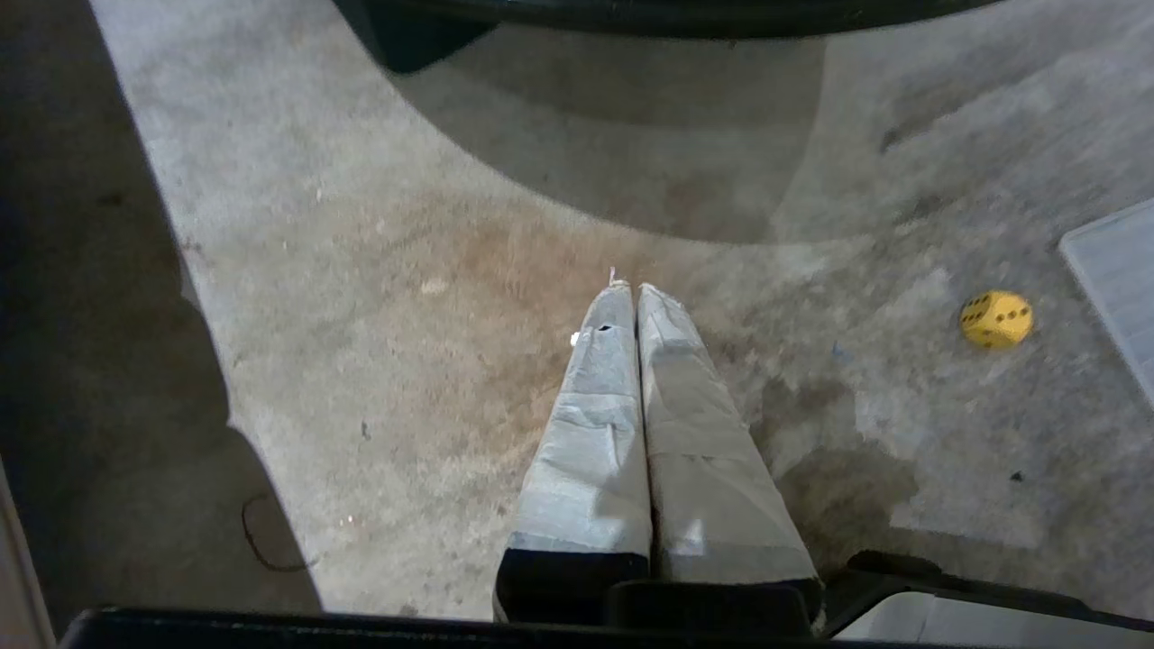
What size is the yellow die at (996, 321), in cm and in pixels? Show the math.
True size ≈ 6.2 cm
Opposite edges: (996, 290), (996, 347)
Size in pixels = 347 - 290 = 57 px
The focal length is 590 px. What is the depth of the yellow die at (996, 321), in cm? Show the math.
Depth = focal length × true size / size in pixels = 590 × 6.2 / 57 = 64.2 cm
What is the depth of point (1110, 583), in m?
0.624
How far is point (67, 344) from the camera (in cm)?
60.9
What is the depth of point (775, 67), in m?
0.728
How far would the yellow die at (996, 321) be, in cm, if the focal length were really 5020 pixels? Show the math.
Depth = focal length × true size / size in pixels = 5020 × 6.2 / 57 = 546.0 cm
